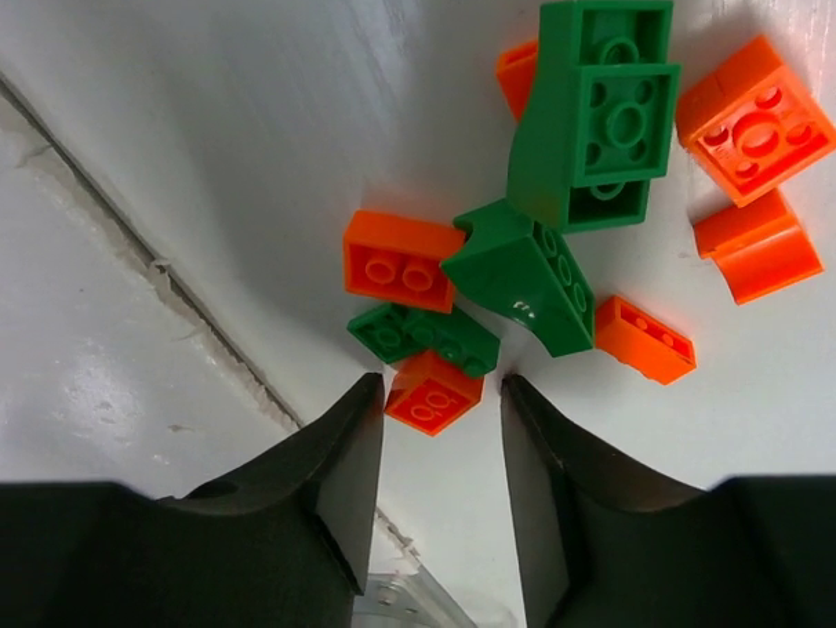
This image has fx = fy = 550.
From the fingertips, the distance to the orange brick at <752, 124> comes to 98 millimetres.
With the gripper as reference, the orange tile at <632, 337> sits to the right.
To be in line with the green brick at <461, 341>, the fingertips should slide 5 millimetres right.
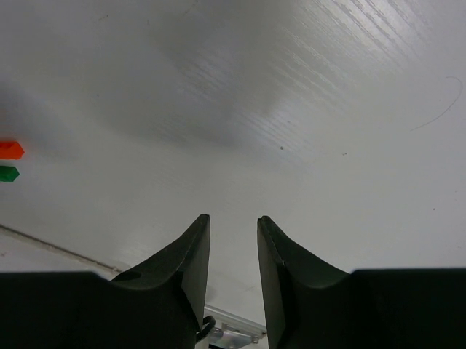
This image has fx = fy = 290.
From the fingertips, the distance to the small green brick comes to 186 millimetres.
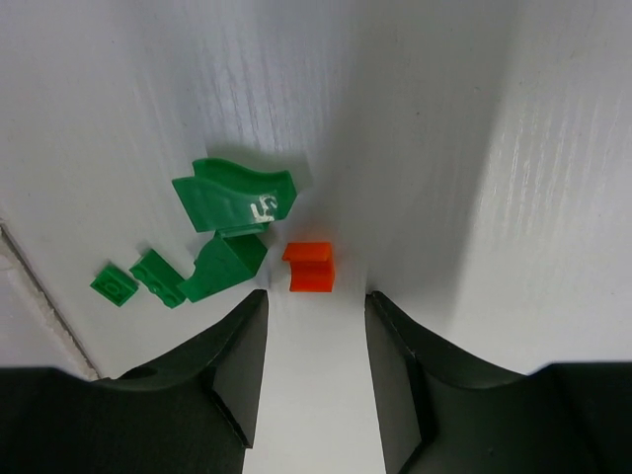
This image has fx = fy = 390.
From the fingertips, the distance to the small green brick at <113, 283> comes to 89 millimetres.
